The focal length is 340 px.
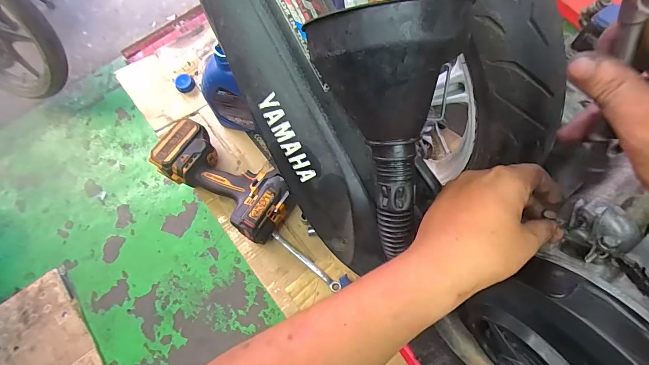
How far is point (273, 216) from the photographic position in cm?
62.4

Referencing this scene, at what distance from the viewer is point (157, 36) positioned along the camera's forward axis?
34.64 inches

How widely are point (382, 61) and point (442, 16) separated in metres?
0.046

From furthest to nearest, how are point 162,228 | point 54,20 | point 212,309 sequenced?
1. point 54,20
2. point 162,228
3. point 212,309

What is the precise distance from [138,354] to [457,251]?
4.969ft

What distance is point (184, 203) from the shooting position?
145.8 cm

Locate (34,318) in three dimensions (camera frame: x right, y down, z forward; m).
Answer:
(-1.186, 0.558, 1.398)

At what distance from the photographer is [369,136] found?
287 mm

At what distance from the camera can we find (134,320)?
135.2 centimetres

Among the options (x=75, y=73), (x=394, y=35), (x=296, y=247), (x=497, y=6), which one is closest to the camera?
(x=394, y=35)

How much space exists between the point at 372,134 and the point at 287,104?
0.084m

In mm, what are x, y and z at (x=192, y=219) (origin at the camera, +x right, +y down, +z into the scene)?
(-560, 157, 1454)

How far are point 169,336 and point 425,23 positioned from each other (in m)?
1.482

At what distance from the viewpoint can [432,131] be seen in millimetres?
723

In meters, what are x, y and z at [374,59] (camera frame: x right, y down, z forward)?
(0.034, -0.082, 0.228)

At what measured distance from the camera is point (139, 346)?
53.06 inches

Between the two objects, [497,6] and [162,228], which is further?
[162,228]

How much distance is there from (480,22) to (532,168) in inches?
4.94

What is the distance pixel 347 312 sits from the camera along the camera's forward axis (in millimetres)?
247

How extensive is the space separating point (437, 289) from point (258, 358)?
139 millimetres

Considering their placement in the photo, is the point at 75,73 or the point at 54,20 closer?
the point at 75,73

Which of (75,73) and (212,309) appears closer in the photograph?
(212,309)

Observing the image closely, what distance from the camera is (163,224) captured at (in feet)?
4.846
